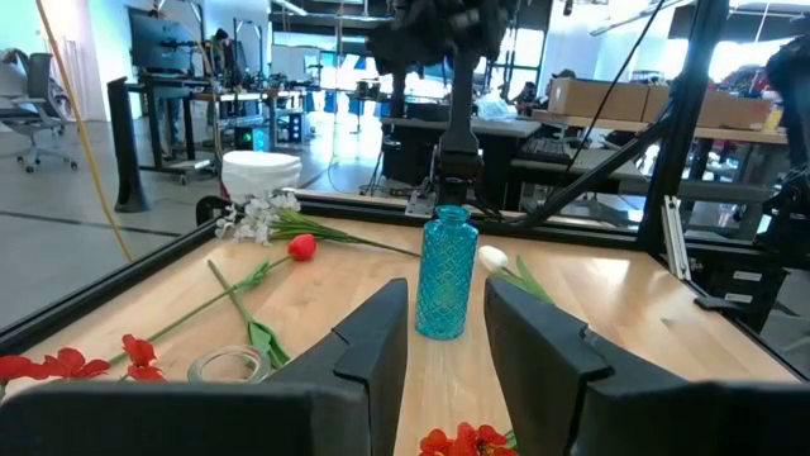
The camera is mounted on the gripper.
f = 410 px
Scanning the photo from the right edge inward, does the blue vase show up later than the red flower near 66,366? No
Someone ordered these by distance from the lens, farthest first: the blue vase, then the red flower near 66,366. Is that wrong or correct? Correct
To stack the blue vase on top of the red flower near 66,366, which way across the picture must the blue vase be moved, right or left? Left
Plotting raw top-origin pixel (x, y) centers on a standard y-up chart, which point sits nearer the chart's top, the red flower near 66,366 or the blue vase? The red flower
